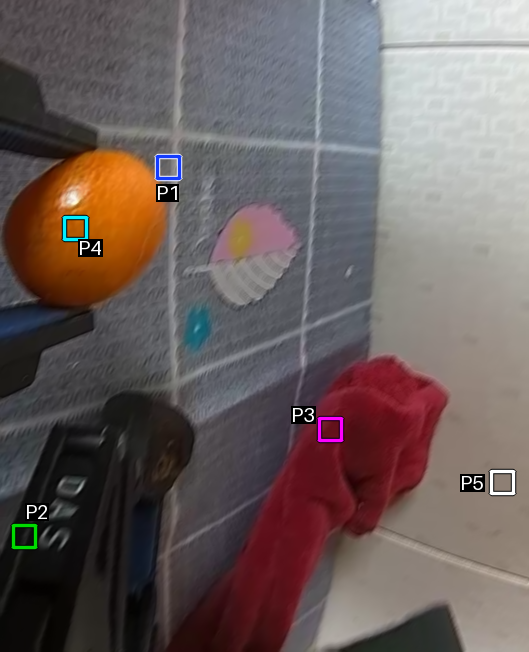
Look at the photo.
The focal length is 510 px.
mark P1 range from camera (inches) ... 7.4
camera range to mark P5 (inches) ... 13.6
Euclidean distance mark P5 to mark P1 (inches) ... 12.8
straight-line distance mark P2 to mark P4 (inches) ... 2.6
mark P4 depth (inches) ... 3.8
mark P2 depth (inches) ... 3.6
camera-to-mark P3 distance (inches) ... 10.9
